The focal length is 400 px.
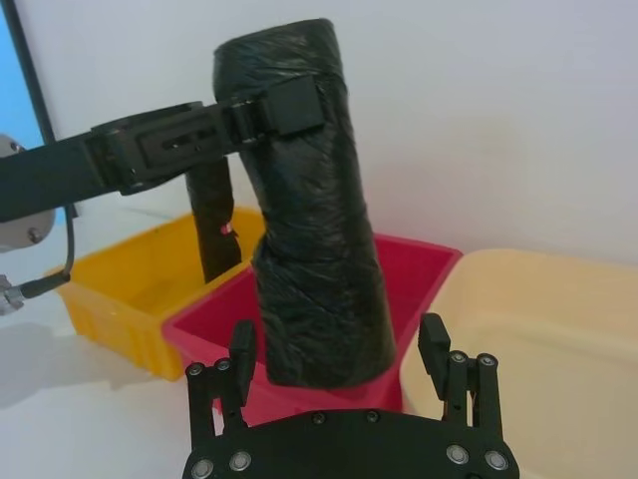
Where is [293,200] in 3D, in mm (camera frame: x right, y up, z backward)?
(-11, 16, -165)

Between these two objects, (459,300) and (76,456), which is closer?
(76,456)

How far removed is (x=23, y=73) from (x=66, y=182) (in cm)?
85.4

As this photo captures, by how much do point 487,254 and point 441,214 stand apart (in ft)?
0.307

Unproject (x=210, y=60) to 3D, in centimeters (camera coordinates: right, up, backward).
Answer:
(-15.6, 25.7, -56.3)

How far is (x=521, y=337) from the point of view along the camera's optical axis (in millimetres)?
387

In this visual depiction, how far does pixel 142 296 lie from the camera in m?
0.479

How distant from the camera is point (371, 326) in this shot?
7.21 inches

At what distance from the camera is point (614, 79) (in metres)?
0.346

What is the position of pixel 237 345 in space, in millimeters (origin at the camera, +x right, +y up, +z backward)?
(-32, -42, -153)

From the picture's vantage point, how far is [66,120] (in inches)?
31.61

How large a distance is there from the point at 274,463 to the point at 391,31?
1.445 ft

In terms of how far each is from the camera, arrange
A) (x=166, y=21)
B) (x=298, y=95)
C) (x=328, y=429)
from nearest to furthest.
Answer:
(x=328, y=429)
(x=298, y=95)
(x=166, y=21)

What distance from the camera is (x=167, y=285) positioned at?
1.635 feet

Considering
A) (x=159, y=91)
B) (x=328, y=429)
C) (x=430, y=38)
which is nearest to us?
(x=328, y=429)

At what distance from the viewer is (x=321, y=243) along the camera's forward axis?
0.169 m

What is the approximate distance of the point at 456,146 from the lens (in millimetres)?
435

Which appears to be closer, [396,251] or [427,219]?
[396,251]

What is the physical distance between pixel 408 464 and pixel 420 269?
342 mm

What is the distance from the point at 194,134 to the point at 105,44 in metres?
0.676

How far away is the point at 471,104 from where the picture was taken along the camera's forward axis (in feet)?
1.352

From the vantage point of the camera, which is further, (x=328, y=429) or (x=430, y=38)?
(x=430, y=38)

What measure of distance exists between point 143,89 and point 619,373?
739 mm
